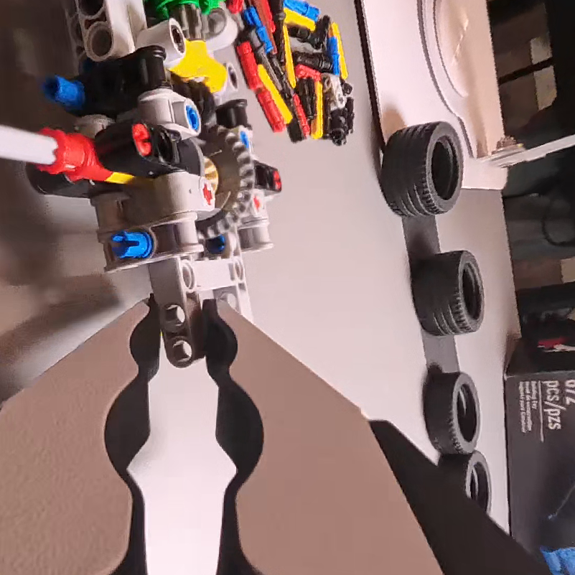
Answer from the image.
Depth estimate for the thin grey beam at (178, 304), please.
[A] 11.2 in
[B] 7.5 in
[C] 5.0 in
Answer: C
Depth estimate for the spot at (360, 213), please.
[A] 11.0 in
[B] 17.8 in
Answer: A
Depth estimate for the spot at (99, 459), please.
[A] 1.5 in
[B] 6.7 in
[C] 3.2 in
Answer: C
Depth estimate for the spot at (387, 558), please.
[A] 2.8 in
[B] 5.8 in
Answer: A
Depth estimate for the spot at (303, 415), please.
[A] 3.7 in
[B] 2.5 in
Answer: A
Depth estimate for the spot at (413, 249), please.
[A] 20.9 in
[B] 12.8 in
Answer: B
